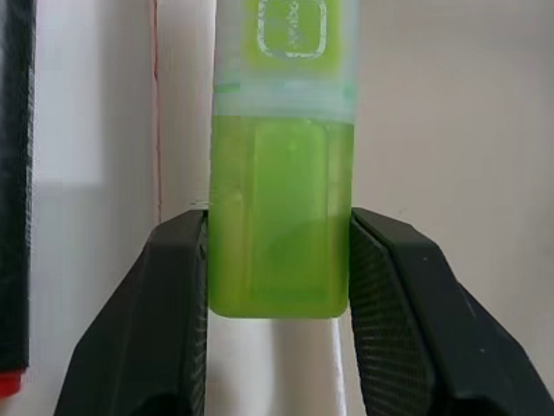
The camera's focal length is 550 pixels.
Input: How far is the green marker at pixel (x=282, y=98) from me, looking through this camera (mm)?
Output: 93 mm.
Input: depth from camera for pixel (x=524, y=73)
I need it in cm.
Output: 15.3 cm.
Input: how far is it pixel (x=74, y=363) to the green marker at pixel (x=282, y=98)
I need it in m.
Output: 0.053 m.
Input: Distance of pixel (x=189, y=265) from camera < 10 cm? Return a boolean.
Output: True
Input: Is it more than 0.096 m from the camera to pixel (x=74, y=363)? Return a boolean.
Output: False
